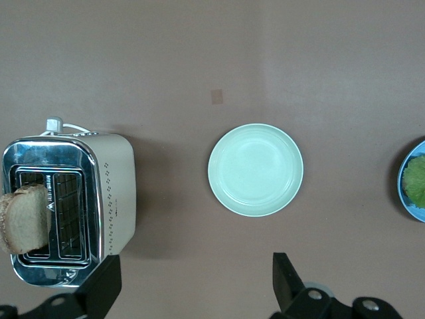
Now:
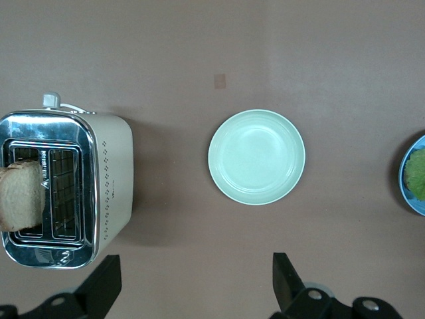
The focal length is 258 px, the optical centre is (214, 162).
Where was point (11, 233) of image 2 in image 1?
[20, 255]
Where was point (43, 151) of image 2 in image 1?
[48, 176]
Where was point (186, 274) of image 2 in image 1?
[190, 286]
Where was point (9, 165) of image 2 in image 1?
[16, 191]
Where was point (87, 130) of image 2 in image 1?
[89, 154]
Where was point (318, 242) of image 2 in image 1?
[320, 251]
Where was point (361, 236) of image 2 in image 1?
[362, 243]
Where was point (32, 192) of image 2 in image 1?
[39, 214]
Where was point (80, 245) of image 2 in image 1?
[86, 264]
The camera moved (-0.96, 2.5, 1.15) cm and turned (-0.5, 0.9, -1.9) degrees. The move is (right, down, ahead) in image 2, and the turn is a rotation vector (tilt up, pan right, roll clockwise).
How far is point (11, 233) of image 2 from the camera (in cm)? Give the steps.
Match in image 1: (20, 255)
Lens distortion: small
Corrected for the turn = (20, 255) rotated by (0.5, -0.9, 1.9) degrees = (11, 247)
Disparity in y = 247 - 233 = 14 px
Pixels from centre = 247 - 162 = 85 px
Depth = (focal length * move down - pixels from centre * move ahead) / disparity = (258 * 2.5 - 85 * 1.15) / 14 = (645 - 97.75) / 14 = 547.25 / 14 = 39.1 cm
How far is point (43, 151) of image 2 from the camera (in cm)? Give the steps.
Match in image 1: (48, 176)
Lens distortion: small
Corrected for the turn = (48, 176) rotated by (0.5, -0.9, 1.9) degrees = (42, 168)
Disparity in y = 168 - 151 = 17 px
Pixels from centre = 168 - 162 = 6 px
Depth = (focal length * move down - pixels from centre * move ahead) / disparity = (258 * 2.5 - 6 * 1.15) / 17 = (645 - 6.9) / 17 = 638.1 / 17 = 37.5 cm
